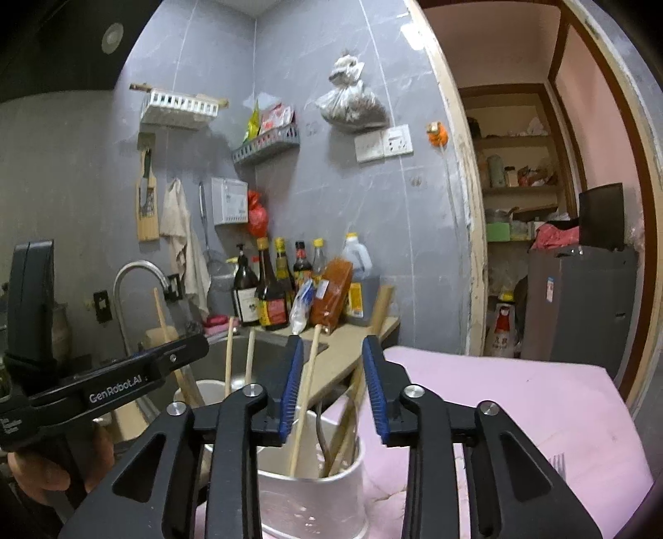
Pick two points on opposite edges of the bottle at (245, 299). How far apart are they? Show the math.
Physical size: about 22.5 cm
Edges: (244, 254), (246, 325)
Apparent size = sqrt((246 - 244)^2 + (325 - 254)^2) = 71 px
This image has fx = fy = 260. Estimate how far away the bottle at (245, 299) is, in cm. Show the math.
Depth = focal length * physical size / apparent size = 260 * 22.5 / 71 = 82.4 cm
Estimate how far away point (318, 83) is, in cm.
71.9
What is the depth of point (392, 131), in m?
0.623
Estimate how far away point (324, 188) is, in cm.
78.9
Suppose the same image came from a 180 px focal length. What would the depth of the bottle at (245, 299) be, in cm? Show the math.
Depth = focal length * physical size / apparent size = 180 * 22.5 / 71 = 57.0 cm
